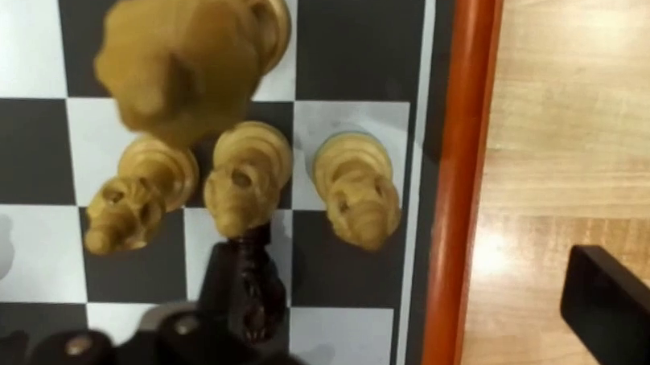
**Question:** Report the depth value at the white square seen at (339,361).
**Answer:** 9.3 in

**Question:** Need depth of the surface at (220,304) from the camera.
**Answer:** 4.8 in

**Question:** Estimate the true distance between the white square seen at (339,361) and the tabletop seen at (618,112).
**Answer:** 5.7 in

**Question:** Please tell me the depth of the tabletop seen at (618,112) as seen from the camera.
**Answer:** 9.1 in

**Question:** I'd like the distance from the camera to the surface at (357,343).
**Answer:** 9.2 in

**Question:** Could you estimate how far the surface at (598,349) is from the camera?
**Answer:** 5.7 in

